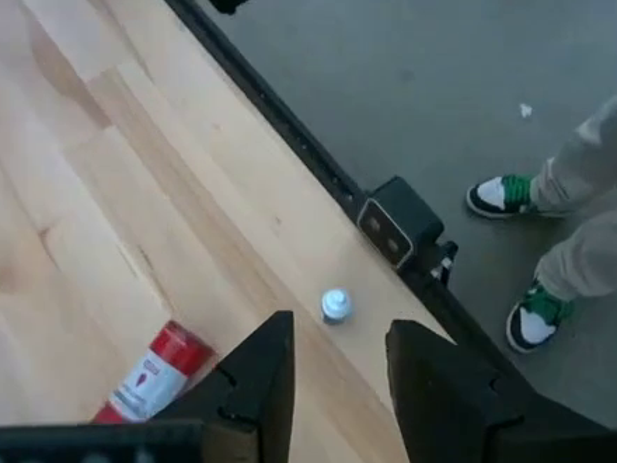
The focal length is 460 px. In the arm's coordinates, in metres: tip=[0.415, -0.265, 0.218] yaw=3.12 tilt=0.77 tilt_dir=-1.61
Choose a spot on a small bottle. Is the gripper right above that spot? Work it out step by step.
Small bottle: at (337, 299)
Where the gripper would land: (317, 410)
Error right in the image ≈ 0.012 m
Error up in the image ≈ 0.062 m
Image right, in the arm's axes = (cos(yaw), sin(yaw)) = (cos(3.12), sin(3.12)) = (-1.000, 0.022)
Image up, in the arm's axes = (-sin(yaw), cos(yaw)) = (-0.022, -1.000)
Move = error right · image right + error up · image up = 0.012 · (-1.000, 0.022) + 0.062 · (-0.022, -1.000) = (-0.013, -0.062) m
Target = tip + move = (0.415, -0.265) + (-0.013, -0.062) = (0.402, -0.327) m
Distance to move = √((-0.013)² + (-0.062)²) = 0.063 m
Lined up (within 0.02 m)? 0.063 ≥ 0.02, so no
